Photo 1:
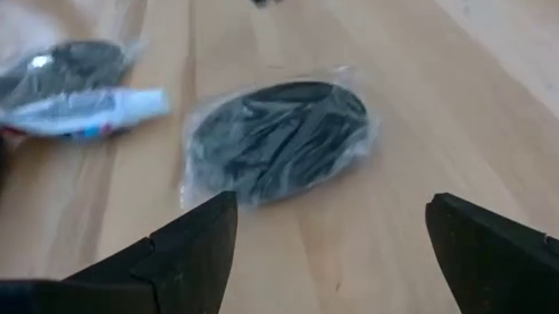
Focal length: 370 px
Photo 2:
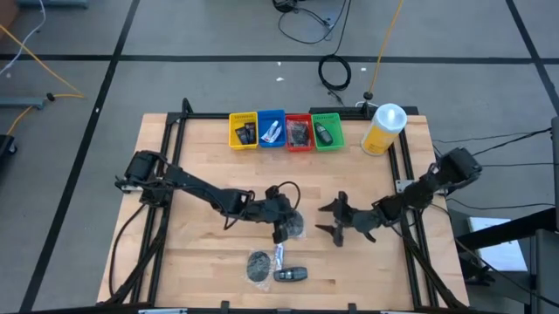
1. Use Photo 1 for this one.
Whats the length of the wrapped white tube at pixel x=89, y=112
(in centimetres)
8.9 cm
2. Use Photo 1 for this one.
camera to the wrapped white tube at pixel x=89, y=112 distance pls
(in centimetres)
21.1 cm
